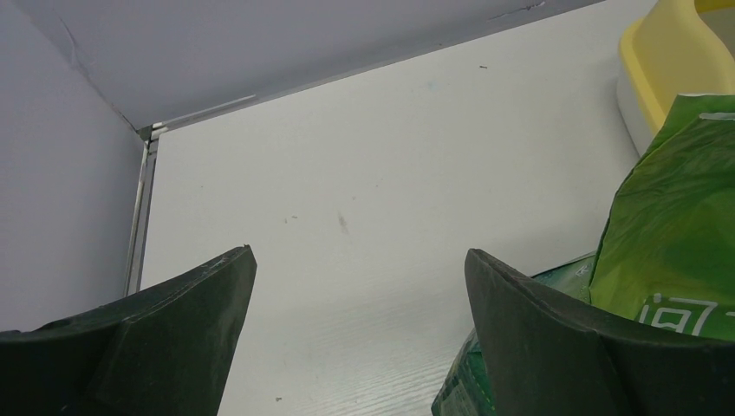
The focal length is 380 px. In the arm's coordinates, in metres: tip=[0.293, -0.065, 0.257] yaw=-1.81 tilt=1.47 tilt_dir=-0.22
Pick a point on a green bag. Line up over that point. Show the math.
Green bag: at (662, 283)
Where the gripper would land: (414, 373)
Error right in the image ≈ 0.138 m
Error up in the image ≈ 0.004 m
Image right, in the arm's axes = (cos(yaw), sin(yaw)) = (cos(-1.81), sin(-1.81)) = (-0.237, -0.972)
Image up, in the arm's axes = (-sin(yaw), cos(yaw)) = (0.972, -0.237)
Move = error right · image right + error up · image up = 0.138 · (-0.237, -0.972) + 0.004 · (0.972, -0.237) = (-0.029, -0.135) m
Goal = tip + move = (0.293, -0.065) + (-0.029, -0.135) = (0.264, -0.200) m
Length of the move = √((-0.029)² + (-0.135)²) = 0.138 m
Lined up to begin with (within 0.02 m)? 0.138 ≥ 0.02, so no
